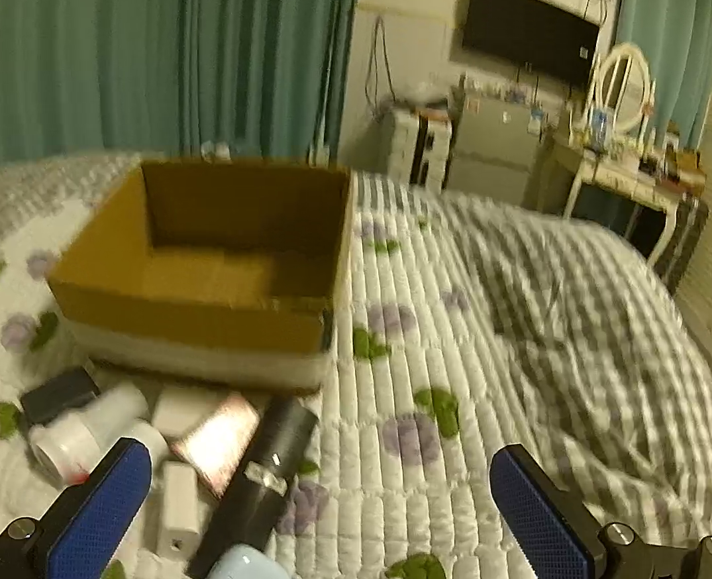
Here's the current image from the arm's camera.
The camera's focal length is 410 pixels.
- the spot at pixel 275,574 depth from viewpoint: 20cm
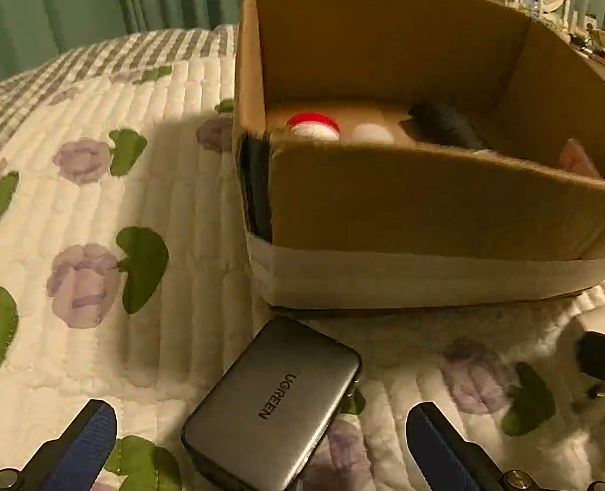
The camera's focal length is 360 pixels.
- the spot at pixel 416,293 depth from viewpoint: 14cm
